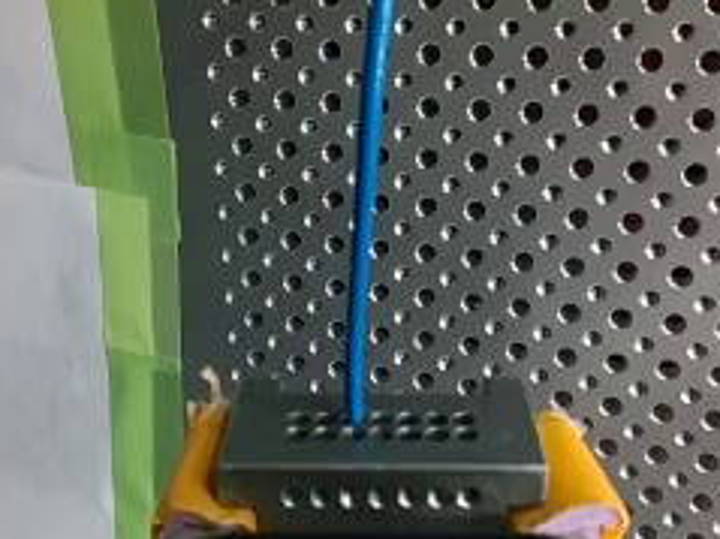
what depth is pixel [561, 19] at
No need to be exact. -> 33cm
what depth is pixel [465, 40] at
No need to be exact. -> 34cm
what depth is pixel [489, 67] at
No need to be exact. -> 34cm
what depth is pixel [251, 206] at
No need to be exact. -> 39cm
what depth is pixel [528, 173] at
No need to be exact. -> 36cm
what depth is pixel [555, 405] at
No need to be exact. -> 39cm
